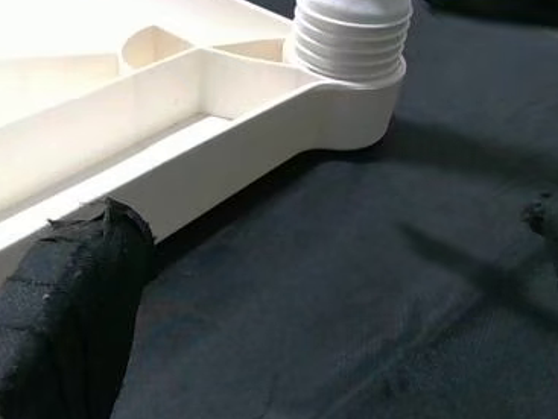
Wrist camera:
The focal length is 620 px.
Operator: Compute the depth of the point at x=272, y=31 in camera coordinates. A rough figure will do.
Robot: approx. 30 centimeters
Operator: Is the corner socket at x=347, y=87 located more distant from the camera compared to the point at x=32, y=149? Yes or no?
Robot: yes
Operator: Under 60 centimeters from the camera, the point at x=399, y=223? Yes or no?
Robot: yes
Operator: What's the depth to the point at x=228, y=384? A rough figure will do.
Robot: approx. 19 centimeters
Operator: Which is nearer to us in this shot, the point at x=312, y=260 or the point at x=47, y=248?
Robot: the point at x=47, y=248
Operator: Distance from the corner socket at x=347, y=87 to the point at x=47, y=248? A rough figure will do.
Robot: approx. 21 centimeters
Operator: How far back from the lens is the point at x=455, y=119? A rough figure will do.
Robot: approx. 32 centimeters
